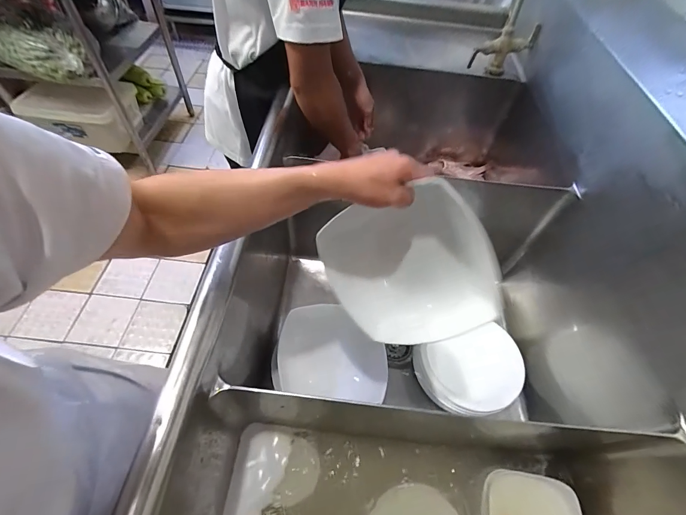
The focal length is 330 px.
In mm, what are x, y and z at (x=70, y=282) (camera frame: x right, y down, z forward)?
(-1061, 97, 1296)

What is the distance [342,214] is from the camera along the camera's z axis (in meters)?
0.445

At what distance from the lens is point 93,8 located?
151.2cm

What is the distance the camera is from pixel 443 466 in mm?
596

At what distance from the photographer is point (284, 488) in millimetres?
572

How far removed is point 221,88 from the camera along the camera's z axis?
764mm

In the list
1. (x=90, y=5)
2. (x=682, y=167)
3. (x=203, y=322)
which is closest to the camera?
(x=203, y=322)

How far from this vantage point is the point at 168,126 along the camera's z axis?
1.998 meters

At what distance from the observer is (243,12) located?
63.8 cm

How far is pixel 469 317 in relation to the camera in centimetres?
44.8

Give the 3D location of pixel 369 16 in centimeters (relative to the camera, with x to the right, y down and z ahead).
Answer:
(8.9, -80.7, 111.3)

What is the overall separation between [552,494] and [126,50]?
82.05 inches

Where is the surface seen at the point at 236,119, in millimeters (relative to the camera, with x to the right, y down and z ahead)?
(-257, -332, 800)

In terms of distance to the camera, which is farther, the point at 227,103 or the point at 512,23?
the point at 512,23

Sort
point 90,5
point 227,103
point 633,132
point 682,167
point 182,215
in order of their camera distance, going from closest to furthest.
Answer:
point 182,215
point 682,167
point 633,132
point 227,103
point 90,5

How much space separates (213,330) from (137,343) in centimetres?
103.4

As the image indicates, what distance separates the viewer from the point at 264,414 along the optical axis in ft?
2.006

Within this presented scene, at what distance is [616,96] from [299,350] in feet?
2.665

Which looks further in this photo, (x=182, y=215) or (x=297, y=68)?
(x=297, y=68)

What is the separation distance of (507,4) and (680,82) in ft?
2.595

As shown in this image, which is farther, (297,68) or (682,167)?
(297,68)

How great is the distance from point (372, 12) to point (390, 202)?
1.054 meters

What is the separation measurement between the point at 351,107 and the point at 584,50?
0.552m
